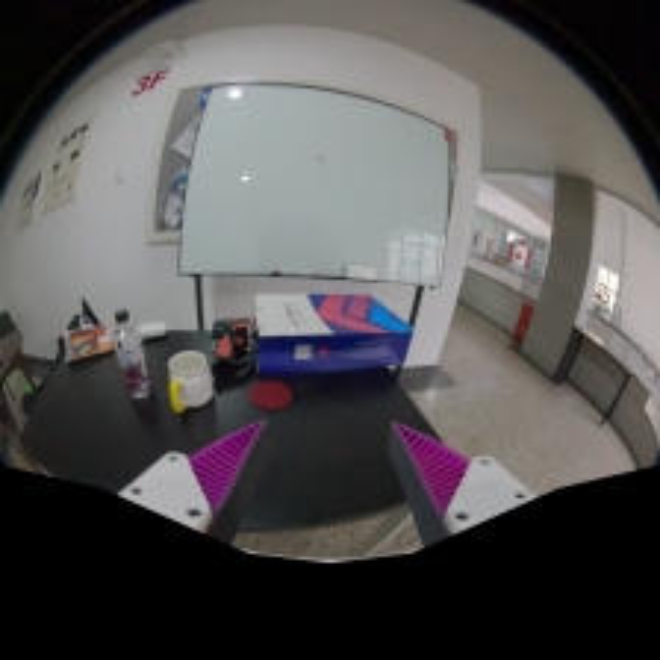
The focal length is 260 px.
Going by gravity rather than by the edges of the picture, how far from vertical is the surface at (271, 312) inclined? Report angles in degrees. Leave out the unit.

86

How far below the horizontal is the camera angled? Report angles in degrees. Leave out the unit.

24

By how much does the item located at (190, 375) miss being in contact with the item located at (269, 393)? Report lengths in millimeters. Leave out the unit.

77

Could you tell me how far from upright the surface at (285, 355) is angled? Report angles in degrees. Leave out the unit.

8

